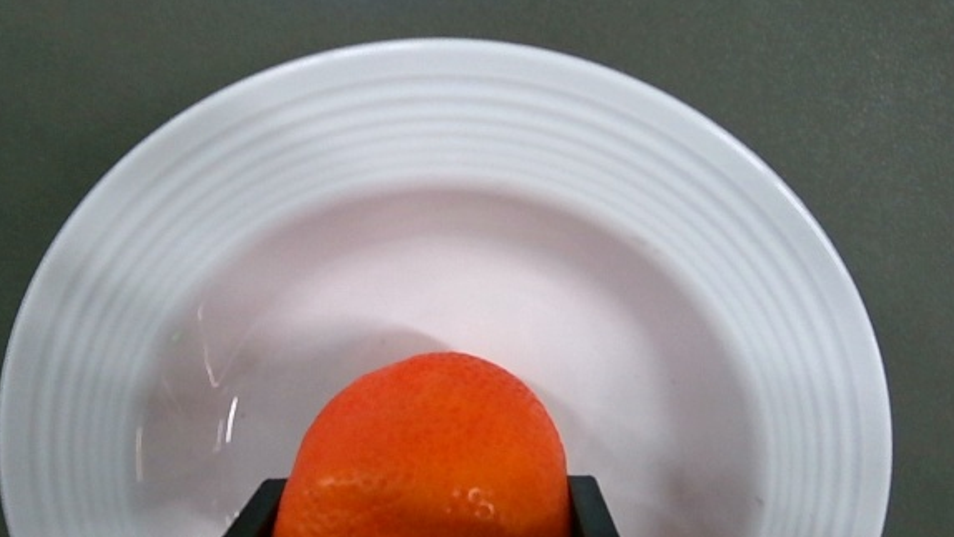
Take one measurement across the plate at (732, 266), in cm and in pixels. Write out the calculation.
True size ≈ 19.8 cm
Edges: (17, 314), (873, 331)
Size in pixels = √((873 - 17)² + (331 - 314)²) = 856 px
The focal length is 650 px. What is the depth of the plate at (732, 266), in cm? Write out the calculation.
Distance from the camera = focal length · true size / size in pixels = 650 · 19.8 / 856 = 15.0 cm
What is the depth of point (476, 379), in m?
0.141
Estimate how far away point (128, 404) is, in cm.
16.3
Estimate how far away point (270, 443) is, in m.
0.183
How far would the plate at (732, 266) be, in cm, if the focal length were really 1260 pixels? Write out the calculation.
Distance from the camera = focal length · true size / size in pixels = 1260 · 19.8 / 856 = 29.1 cm
